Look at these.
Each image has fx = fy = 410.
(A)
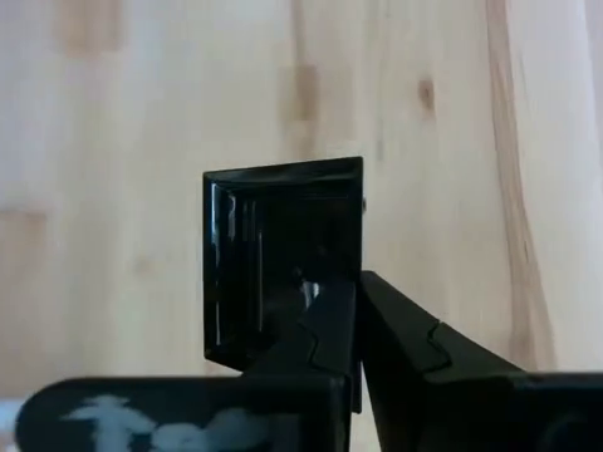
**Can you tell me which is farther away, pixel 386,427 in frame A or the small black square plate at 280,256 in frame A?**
The small black square plate at 280,256 in frame A

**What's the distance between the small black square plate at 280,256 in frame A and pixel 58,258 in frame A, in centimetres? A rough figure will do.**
About 16 cm

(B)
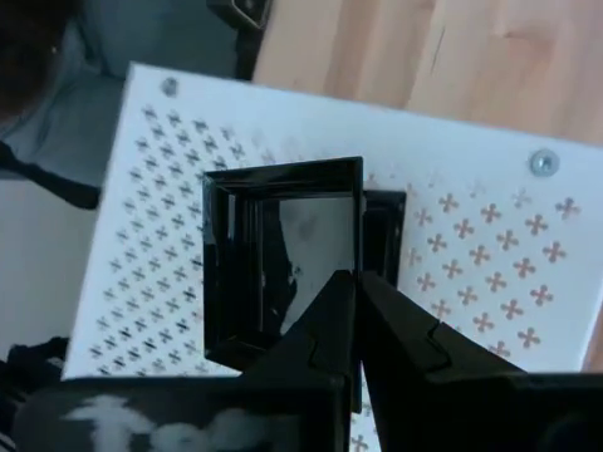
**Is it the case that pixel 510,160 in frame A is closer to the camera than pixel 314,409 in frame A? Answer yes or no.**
No

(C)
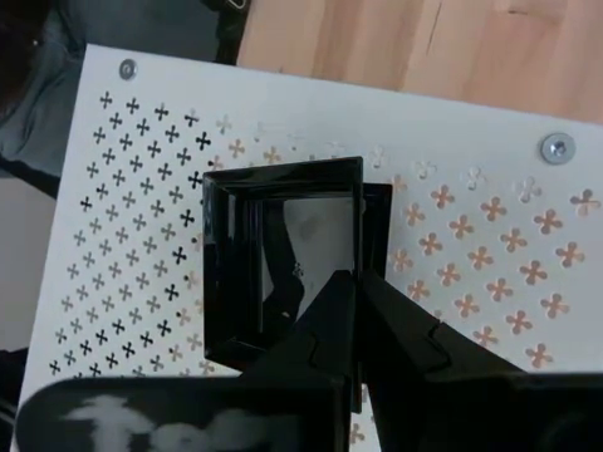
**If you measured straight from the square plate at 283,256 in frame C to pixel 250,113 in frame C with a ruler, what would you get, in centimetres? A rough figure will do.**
About 6 cm

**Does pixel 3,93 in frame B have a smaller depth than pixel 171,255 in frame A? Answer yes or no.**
No

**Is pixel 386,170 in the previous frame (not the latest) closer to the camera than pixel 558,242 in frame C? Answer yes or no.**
No

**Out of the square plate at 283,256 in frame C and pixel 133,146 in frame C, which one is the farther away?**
Pixel 133,146 in frame C

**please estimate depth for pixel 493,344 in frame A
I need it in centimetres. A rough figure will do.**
About 21 cm

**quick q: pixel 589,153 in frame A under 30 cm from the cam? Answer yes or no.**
Yes

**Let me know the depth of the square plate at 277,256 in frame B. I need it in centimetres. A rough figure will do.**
About 15 cm

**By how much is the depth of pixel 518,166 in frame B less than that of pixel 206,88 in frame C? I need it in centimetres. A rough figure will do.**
2 cm

